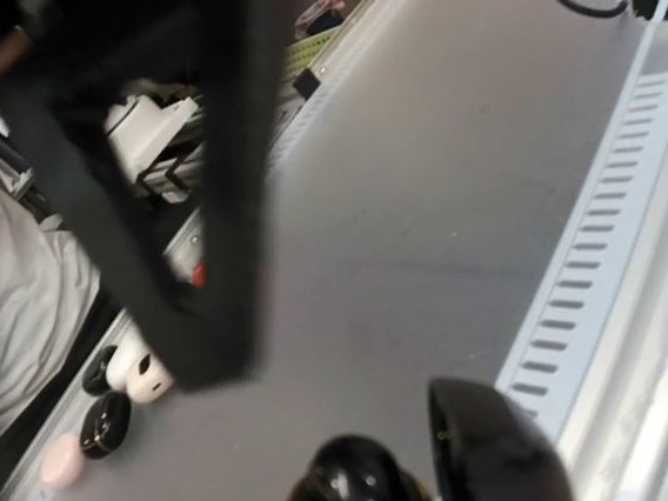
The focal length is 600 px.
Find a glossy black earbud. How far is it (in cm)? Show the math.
Position in the image: (107, 418)
Endpoints: (96, 459), (115, 393)
Apparent size = sqrt((115 - 96)**2 + (459 - 393)**2) = 69 px
Actual size ~ 5.2 cm
Depth = focal length * actual size / apparent size = 600 * 5.2 / 69 = 45.2 cm
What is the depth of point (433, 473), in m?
0.245
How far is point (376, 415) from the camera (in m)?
0.289
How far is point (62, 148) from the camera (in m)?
0.100
